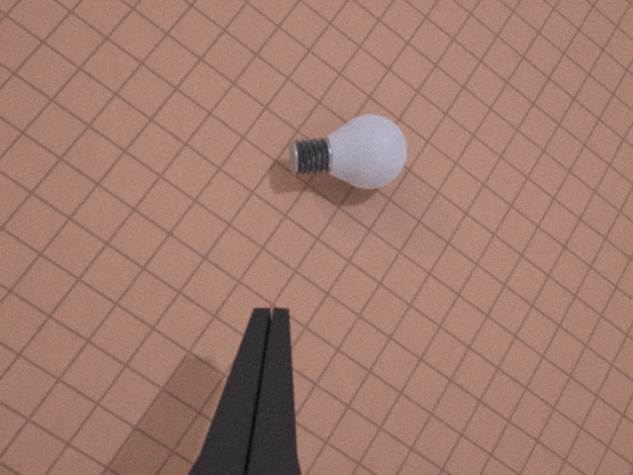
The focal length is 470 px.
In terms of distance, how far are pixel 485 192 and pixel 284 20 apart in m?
0.10

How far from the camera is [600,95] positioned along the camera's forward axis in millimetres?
197

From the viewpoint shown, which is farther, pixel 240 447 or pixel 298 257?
pixel 298 257

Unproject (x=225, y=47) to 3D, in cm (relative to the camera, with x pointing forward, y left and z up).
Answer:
(16.5, 3.2, 6.7)

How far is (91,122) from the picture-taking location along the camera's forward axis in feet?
0.50

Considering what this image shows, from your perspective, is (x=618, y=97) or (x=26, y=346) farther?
(x=618, y=97)

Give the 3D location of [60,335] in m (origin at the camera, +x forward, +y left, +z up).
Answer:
(0.145, 0.079, -0.031)

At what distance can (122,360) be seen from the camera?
0.15m

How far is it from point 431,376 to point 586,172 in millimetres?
105

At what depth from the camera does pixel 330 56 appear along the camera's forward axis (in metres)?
0.17

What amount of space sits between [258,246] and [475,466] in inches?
4.36

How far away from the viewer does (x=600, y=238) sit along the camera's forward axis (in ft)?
0.62

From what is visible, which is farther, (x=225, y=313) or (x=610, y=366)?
(x=610, y=366)

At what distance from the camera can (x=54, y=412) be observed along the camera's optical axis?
0.14 meters

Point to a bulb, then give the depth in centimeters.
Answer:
[354,152], 14.8 centimeters

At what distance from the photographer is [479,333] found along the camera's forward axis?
174 millimetres

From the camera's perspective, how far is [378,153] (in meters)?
0.15

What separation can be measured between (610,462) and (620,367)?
0.119 ft
